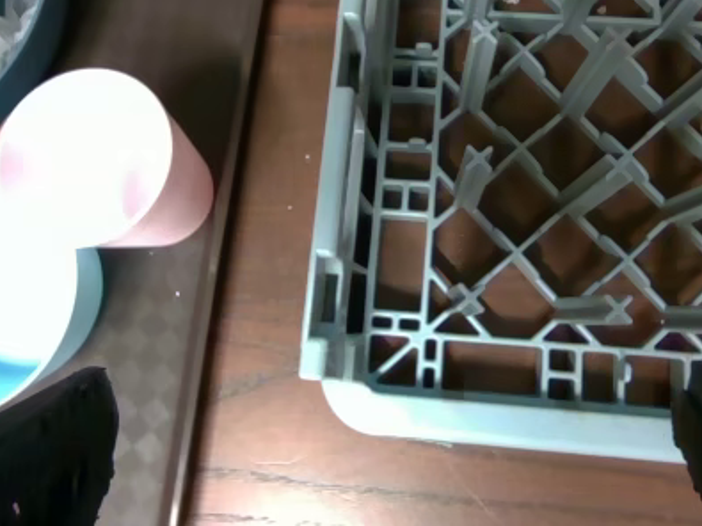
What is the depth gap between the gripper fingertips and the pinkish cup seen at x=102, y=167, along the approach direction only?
About 185 millimeters along the axis.
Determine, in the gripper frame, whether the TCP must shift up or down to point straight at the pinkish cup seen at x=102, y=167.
Go down.
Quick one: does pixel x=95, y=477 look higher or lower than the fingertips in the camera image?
In the camera image, pixel x=95, y=477 appears lower than the fingertips.
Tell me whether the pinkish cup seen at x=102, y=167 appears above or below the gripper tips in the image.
In the image, the pinkish cup seen at x=102, y=167 is above the gripper tips.
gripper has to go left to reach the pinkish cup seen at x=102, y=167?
Yes.
